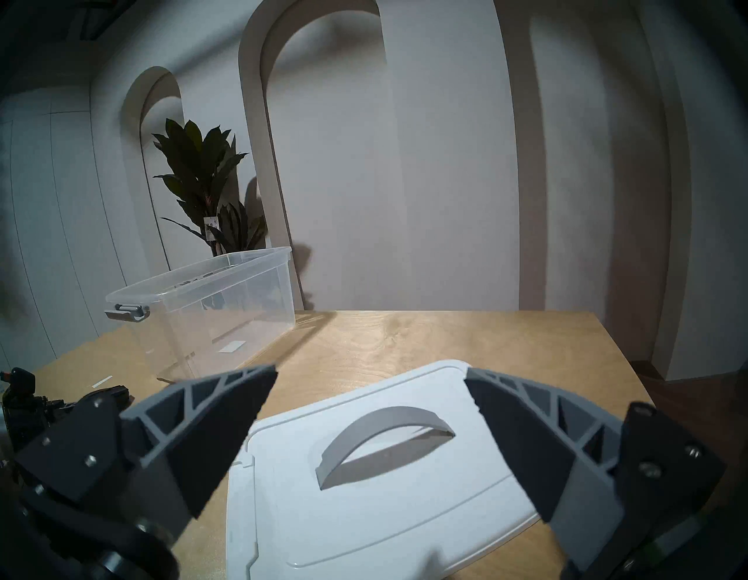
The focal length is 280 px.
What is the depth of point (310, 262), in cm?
180.4
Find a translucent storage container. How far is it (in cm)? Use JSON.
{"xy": [227, 308], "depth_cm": 41.8}
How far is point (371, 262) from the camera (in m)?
1.655
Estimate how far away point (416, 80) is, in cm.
112.8
